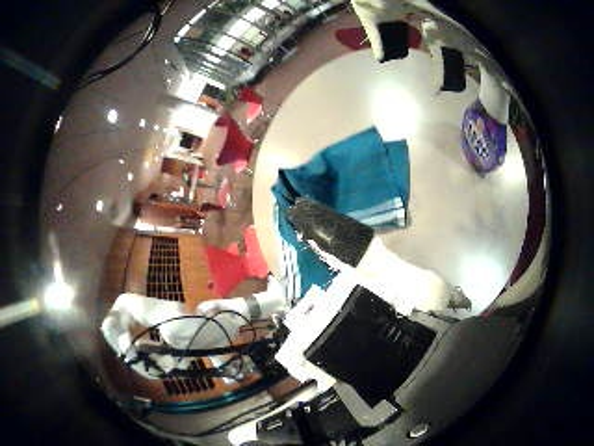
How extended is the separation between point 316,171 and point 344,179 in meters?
0.069

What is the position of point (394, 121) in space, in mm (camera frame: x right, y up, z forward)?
(235, 231, 243)

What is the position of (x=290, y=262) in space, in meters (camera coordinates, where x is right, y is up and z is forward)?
(-0.012, -0.129, 0.412)

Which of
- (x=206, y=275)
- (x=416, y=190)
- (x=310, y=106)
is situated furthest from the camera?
(x=206, y=275)

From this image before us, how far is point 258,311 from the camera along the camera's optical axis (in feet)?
1.419

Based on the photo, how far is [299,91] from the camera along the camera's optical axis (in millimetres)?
495

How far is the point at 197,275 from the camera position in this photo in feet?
8.880

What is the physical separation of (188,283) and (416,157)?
3673mm

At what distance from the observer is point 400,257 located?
229 millimetres

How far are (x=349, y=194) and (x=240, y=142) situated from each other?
144.8 centimetres

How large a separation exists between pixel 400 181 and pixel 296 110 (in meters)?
0.504

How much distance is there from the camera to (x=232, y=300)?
423mm

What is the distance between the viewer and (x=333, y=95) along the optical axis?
0.371 metres

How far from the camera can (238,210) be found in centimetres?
259.9

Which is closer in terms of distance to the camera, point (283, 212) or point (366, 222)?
point (366, 222)

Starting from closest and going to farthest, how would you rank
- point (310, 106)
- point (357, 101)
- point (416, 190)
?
point (416, 190) → point (357, 101) → point (310, 106)

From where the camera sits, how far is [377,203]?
25.2 cm

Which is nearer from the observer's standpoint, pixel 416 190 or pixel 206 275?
pixel 416 190

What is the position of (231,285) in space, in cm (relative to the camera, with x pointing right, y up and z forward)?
(-48.6, -50.2, 96.8)

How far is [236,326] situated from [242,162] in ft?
5.220

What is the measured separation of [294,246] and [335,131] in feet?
1.147

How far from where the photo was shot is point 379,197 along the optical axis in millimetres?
254

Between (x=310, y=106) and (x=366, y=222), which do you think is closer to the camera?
(x=366, y=222)
